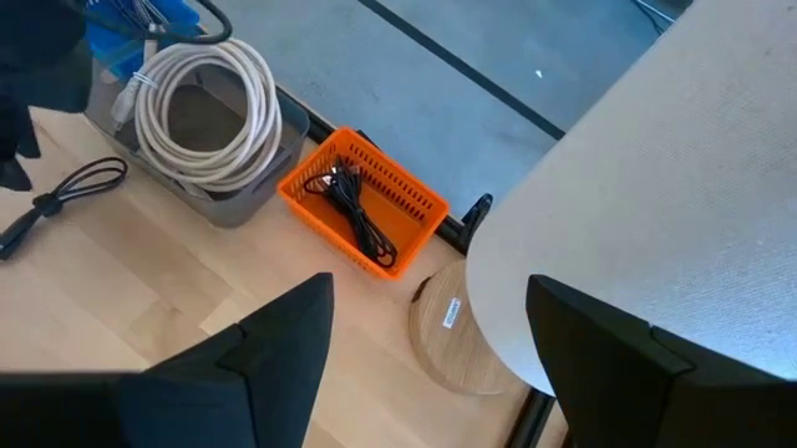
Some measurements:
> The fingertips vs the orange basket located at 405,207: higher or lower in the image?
lower
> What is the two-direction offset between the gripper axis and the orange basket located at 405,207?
1 millimeter to the left, 96 millimeters down
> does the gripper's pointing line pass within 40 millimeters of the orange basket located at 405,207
nope
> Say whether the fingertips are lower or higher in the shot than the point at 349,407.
higher
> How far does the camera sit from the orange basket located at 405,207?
477 millimeters
